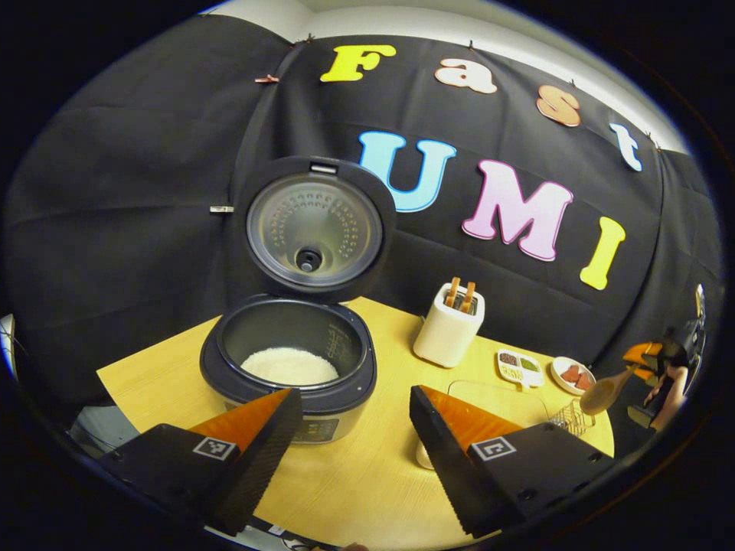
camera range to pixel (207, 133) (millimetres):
593
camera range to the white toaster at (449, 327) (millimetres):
496
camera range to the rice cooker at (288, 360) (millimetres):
386
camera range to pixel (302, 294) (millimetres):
394
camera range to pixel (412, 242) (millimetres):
773
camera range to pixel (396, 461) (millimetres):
267
